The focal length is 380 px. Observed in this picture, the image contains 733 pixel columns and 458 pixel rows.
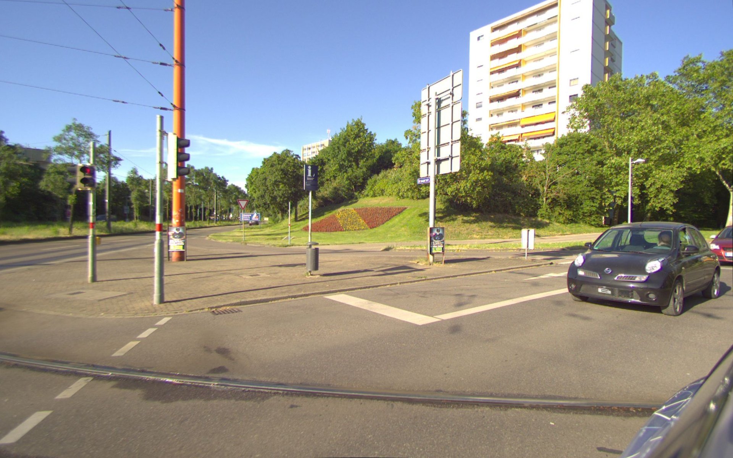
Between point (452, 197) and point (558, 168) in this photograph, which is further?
point (558, 168)

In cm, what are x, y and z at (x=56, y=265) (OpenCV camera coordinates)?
(-997, 130, 1238)

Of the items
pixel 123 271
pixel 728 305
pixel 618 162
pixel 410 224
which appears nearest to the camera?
pixel 728 305

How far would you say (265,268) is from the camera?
1206 centimetres

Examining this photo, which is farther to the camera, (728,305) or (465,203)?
(465,203)

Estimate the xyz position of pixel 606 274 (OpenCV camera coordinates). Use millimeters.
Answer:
(4228, 825, 6554)

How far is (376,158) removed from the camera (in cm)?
5188

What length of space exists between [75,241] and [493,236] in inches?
1162

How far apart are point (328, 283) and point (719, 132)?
49076 millimetres

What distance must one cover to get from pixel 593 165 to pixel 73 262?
46.7 meters

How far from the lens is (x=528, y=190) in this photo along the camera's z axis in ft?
130

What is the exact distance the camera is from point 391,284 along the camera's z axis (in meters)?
9.14

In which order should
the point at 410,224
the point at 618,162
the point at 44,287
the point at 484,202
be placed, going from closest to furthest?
the point at 44,287, the point at 410,224, the point at 484,202, the point at 618,162

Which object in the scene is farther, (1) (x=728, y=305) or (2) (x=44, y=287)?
(2) (x=44, y=287)

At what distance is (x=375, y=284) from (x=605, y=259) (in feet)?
15.5

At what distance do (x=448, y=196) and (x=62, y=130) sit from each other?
31.6 meters

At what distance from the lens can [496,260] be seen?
13591 millimetres

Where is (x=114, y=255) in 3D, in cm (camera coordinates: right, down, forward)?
(-1024, 125, 1572)

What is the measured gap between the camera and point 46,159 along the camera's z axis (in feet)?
84.4

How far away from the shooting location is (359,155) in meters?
46.3

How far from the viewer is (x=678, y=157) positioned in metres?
42.3

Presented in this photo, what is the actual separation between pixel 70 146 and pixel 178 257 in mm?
19375

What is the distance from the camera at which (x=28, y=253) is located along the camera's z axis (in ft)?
53.7
